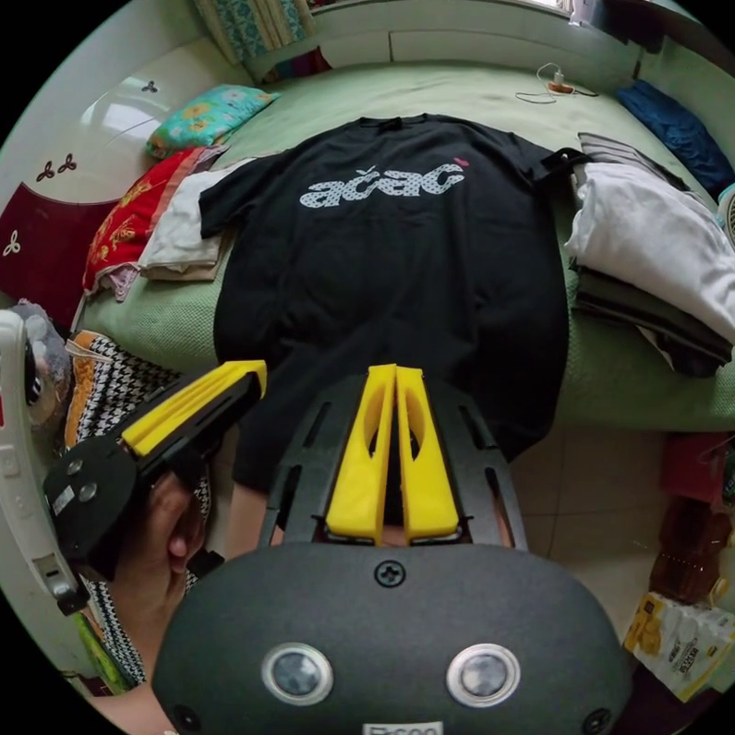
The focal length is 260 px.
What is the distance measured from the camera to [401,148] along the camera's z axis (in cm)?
39.3

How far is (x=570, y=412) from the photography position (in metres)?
0.249

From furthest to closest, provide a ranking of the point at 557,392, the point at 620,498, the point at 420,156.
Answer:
the point at 620,498, the point at 420,156, the point at 557,392

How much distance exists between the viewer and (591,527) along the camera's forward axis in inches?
18.62

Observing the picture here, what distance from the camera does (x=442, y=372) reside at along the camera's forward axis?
24.5 cm

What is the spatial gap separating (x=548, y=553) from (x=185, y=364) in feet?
3.333

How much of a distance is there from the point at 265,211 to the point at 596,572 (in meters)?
1.254

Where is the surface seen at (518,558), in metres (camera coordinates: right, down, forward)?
(0.032, 0.042, 0.041)

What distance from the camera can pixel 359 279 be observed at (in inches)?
13.00

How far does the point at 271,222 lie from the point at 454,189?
1.008 ft

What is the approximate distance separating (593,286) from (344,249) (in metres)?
0.322

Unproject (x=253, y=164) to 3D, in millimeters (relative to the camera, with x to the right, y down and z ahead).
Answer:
(-266, -445, 447)

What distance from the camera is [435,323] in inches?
10.82

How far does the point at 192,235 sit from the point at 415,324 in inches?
19.13

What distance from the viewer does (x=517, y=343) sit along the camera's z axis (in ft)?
0.821

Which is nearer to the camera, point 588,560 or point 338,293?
point 338,293

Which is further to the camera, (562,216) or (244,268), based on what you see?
(244,268)

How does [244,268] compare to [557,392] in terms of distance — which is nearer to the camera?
[557,392]

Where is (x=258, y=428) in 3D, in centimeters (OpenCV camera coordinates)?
(-13.1, 7.0, 28.8)

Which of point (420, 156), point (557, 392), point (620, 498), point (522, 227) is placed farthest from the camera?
point (620, 498)

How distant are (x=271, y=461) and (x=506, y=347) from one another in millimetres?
289

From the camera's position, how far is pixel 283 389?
31.2 centimetres

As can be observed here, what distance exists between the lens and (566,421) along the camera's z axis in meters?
0.256
